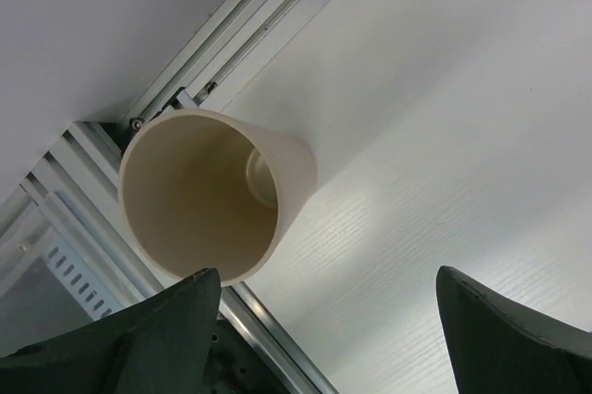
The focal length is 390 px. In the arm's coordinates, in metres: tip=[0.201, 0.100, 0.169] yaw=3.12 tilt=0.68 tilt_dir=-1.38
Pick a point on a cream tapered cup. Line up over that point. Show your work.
Cream tapered cup: pixel (215, 193)
Where the gripper would land: (364, 209)
Offset right in the picture ≈ -0.097 m
Offset up in the picture ≈ 0.018 m
Picture right, in the arm's axes = (cos(yaw), sin(yaw)) = (cos(3.12), sin(3.12)) = (-1.000, 0.022)
Picture up, in the arm's axes = (-sin(yaw), cos(yaw)) = (-0.022, -1.000)
Move = offset right × picture right + offset up × picture up = -0.097 × (-1.000, 0.022) + 0.018 × (-0.022, -1.000) = (0.097, -0.020) m
Target = tip + move = (0.201, 0.100) + (0.097, -0.020) = (0.298, 0.080) m
Length of the move = √(0.097² + (-0.020)²) = 0.099 m
Lined up before the move (within 0.02 m)? 0.099 ≥ 0.02, so no
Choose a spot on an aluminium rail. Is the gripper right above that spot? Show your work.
Aluminium rail: pixel (86, 163)
Where the gripper would land: (364, 209)
Offset right in the picture ≈ -0.247 m
Offset up in the picture ≈ 0.037 m
Picture right, in the arm's axes = (cos(yaw), sin(yaw)) = (cos(3.12), sin(3.12)) = (-1.000, 0.022)
Picture up, in the arm's axes = (-sin(yaw), cos(yaw)) = (-0.022, -1.000)
Move = offset right × picture right + offset up × picture up = -0.247 × (-1.000, 0.022) + 0.037 × (-0.022, -1.000) = (0.246, -0.042) m
Target = tip + move = (0.201, 0.100) + (0.246, -0.042) = (0.447, 0.058) m
Length of the move = √(0.246² + (-0.042)²) = 0.250 m
Lined up (within 0.02 m)? 0.250 ≥ 0.02, so no
